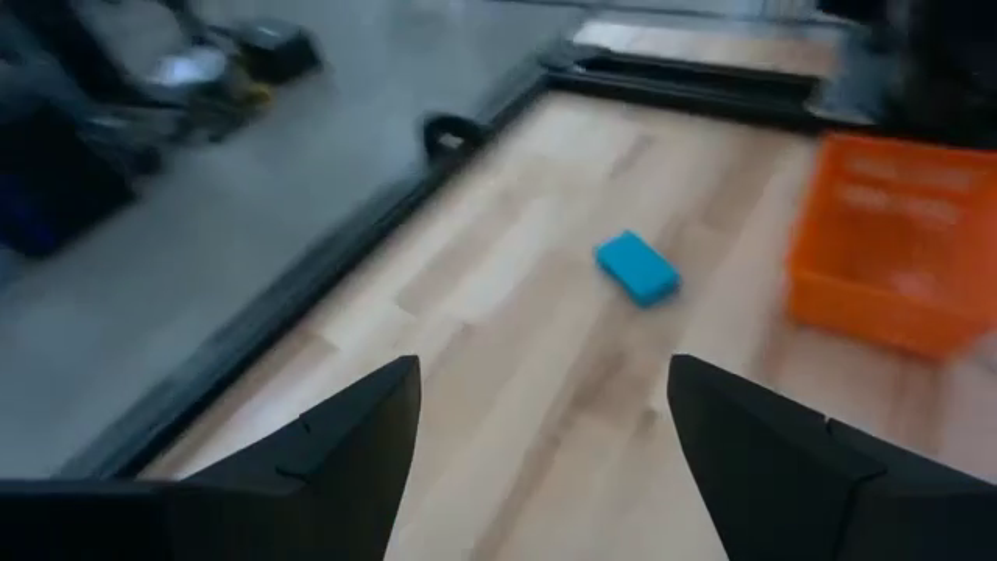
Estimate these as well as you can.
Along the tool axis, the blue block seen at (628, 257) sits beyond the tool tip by 10.9 inches.
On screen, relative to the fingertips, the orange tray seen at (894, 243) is higher.
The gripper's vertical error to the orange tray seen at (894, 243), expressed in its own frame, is 1.6 inches down.
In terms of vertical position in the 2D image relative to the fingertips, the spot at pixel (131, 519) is further down.
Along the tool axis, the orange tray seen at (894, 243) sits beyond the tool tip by 10.3 inches.
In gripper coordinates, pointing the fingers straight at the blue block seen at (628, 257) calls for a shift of 3.4 inches right and 2.2 inches down.
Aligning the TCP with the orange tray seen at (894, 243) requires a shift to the right.
